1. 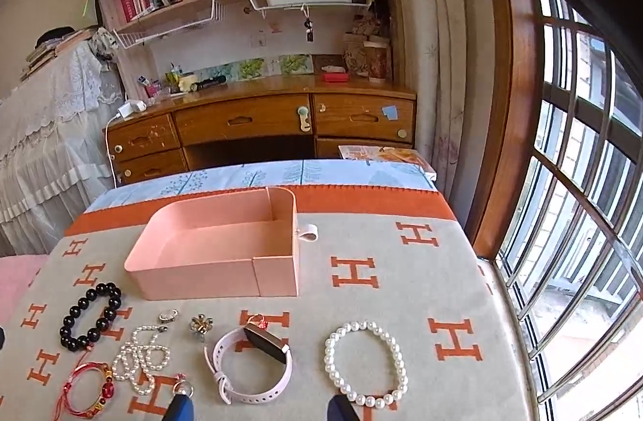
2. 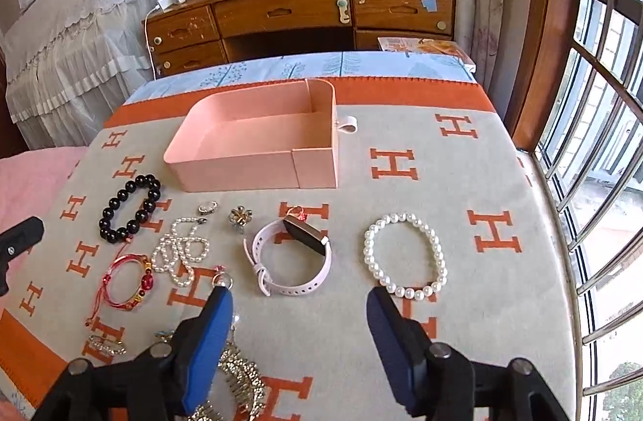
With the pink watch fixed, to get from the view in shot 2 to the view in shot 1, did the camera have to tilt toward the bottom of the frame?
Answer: no
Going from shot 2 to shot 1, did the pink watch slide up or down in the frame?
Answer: down
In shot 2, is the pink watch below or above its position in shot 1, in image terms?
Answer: above
